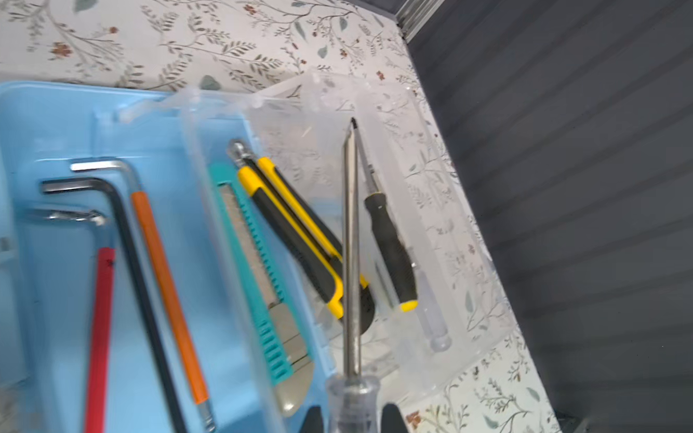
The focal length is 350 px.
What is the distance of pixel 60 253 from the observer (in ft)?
0.80

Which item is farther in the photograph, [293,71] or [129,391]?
[293,71]

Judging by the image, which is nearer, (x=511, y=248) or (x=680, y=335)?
(x=680, y=335)

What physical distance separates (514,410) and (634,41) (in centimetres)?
47.1

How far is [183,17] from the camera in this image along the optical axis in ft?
1.26

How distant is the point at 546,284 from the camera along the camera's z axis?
55.2 centimetres

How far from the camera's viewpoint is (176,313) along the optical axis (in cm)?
26.3

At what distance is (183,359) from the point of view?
0.25m

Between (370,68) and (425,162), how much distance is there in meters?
0.16

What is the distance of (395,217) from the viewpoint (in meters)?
0.28

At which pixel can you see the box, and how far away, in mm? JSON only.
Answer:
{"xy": [29, 141], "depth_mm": 240}

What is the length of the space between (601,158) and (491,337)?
0.914 feet

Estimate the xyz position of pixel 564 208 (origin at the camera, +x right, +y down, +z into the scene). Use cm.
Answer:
(33.0, -1.1, 52.5)

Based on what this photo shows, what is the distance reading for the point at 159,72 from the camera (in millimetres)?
343

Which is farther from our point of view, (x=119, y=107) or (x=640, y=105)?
(x=640, y=105)

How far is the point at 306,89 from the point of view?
272 mm

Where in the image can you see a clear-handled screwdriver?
(351, 266)

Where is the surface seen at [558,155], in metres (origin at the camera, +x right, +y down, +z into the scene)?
(0.321, -0.086, 0.527)

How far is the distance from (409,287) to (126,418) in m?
0.20
